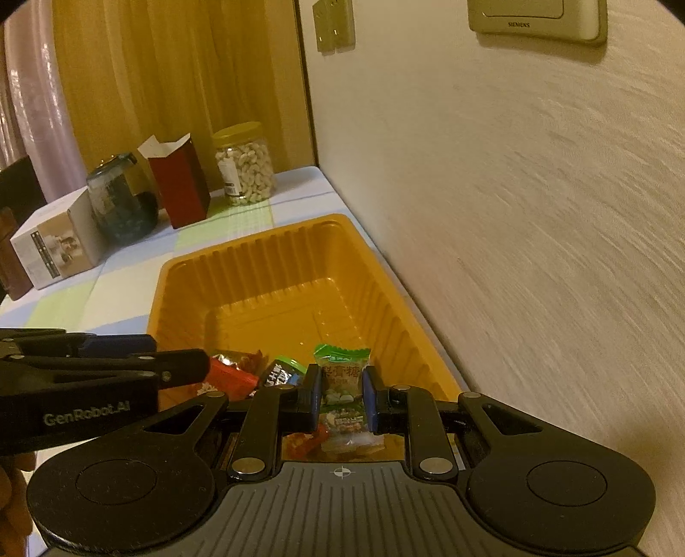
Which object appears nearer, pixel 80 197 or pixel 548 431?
pixel 548 431

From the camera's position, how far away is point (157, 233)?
528mm

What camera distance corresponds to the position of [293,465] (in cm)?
5.8

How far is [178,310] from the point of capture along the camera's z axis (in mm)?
295

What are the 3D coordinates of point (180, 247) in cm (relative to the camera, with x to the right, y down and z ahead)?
(-26.0, -8.1, 47.6)

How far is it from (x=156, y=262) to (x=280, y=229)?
0.840ft

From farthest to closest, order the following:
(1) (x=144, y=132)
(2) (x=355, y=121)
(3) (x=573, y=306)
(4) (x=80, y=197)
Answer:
(1) (x=144, y=132) → (4) (x=80, y=197) → (2) (x=355, y=121) → (3) (x=573, y=306)

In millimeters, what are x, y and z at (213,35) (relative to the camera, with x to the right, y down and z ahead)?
(-237, -492, 419)

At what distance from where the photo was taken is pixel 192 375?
15.3cm

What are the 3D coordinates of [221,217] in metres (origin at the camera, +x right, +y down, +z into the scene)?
(-0.207, -0.141, 0.528)

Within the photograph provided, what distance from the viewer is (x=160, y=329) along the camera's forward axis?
0.817ft

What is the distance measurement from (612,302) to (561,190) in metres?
0.06

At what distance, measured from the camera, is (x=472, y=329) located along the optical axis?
23.1cm

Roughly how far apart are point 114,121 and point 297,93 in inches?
15.15

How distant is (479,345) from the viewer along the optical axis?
0.23 metres

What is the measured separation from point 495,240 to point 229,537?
19.2 cm

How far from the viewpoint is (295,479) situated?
0.05m

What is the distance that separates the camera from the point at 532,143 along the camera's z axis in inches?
4.76

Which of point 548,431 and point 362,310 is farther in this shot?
point 362,310

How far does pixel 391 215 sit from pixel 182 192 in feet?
1.21

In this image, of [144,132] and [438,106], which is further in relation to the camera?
[144,132]

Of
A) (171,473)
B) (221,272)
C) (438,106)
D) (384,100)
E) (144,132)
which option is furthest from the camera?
(144,132)

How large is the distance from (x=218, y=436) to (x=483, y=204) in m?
0.18
